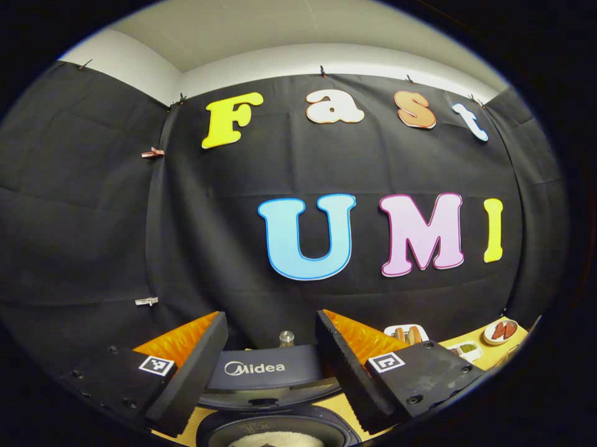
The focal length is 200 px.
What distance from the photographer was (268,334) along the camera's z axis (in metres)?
0.606

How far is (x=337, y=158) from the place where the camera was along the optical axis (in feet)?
2.260

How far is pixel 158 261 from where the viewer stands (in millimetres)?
671

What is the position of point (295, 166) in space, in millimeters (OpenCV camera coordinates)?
(-8, -241, 707)

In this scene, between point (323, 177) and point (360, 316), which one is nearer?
point (360, 316)

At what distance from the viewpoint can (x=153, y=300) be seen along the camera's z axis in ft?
2.000

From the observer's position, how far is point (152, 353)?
62mm

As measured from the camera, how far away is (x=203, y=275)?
67.4cm

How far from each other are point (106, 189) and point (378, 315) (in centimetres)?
113.0

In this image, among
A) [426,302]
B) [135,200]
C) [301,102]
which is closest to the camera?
[426,302]

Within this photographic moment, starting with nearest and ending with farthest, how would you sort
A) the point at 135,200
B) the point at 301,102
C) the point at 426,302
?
the point at 426,302, the point at 135,200, the point at 301,102

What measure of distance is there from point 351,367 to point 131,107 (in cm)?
120.5

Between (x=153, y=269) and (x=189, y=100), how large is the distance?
1.122m

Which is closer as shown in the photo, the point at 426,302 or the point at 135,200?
the point at 426,302

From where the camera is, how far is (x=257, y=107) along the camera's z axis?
2.541 ft

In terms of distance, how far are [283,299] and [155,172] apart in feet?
2.810

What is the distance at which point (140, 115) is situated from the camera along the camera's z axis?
0.610m

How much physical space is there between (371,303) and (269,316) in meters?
0.356

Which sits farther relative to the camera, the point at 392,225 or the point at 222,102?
the point at 222,102

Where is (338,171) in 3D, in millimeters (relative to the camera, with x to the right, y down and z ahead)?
(148, -212, 682)

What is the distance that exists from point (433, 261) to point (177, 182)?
1.075 m

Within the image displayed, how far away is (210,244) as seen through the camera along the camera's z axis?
68.3cm

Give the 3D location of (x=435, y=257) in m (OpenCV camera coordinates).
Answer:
(0.495, 0.129, 0.574)
